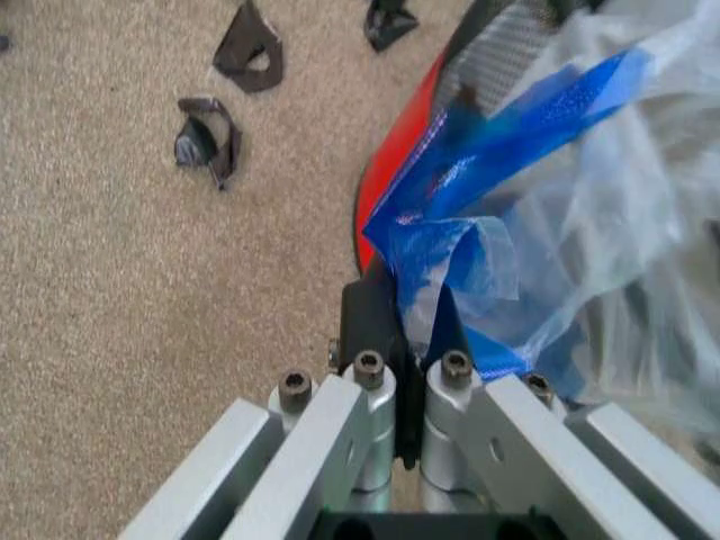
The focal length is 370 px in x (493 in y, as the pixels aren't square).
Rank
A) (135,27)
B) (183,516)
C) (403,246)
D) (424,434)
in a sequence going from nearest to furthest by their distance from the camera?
(183,516) < (424,434) < (403,246) < (135,27)

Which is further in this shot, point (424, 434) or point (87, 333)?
point (87, 333)

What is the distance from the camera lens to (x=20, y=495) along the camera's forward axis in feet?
0.83

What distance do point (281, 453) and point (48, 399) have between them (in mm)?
297

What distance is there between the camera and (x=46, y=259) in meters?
0.28

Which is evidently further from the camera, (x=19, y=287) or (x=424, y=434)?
(x=19, y=287)

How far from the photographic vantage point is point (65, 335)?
275 millimetres

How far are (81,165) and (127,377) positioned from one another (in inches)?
5.24

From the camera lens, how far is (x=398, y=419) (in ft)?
0.33

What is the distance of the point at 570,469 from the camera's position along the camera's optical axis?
2.37 inches

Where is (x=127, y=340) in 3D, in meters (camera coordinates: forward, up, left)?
(0.289, -0.040, 0.184)

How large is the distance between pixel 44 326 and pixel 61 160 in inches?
3.87

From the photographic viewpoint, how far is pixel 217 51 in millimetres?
336

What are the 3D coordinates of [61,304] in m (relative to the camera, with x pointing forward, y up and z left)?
(0.276, -0.018, 0.227)

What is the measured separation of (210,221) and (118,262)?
7.5cm

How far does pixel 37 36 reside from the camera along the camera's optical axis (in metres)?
0.29

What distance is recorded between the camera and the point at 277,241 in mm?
343

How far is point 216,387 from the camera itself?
12.18 inches

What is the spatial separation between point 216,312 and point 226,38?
19.2 cm

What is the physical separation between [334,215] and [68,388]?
242mm

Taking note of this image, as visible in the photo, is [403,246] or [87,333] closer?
[403,246]

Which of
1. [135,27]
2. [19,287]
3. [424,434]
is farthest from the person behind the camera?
[135,27]

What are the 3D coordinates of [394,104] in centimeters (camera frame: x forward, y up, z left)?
(40.2, 14.0, -4.0)
